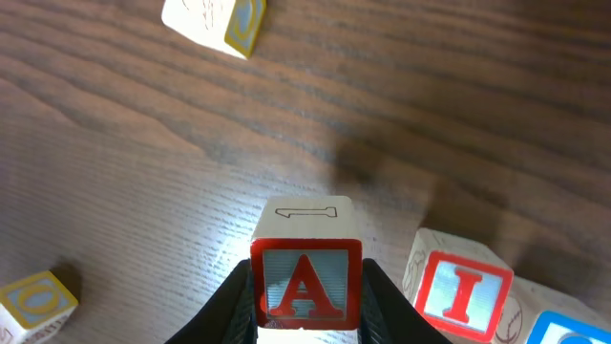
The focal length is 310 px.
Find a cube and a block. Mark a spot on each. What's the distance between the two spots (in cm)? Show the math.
Cube: at (39, 304), depth: about 17.3 cm
Block: at (306, 247), depth: about 8.1 cm
Offset across the image: about 15.9 cm
Depth offset = 17.3 - 8.1 = 9.2 cm
Distance = sqrt(offset across the image^2 + depth offset^2) = sqrt(15.9^2 + 9.2^2) = 18.4 cm
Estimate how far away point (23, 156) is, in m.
0.19
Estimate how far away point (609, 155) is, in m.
0.13
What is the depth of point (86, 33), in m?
0.17
